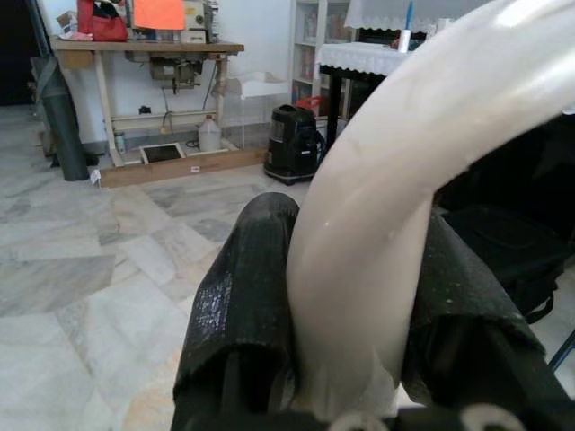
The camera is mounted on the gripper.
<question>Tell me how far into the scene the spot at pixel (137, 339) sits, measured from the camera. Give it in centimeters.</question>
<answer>104.5 centimeters</answer>
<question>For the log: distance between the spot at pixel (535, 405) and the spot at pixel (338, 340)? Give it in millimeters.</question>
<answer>40 millimeters</answer>
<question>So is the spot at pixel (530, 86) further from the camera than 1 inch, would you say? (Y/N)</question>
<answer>Y</answer>
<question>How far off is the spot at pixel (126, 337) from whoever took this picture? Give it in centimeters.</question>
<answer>105.2 centimeters</answer>
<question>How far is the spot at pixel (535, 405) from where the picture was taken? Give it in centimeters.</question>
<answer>6.7 centimeters</answer>
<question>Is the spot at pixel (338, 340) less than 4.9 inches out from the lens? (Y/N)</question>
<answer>Y</answer>
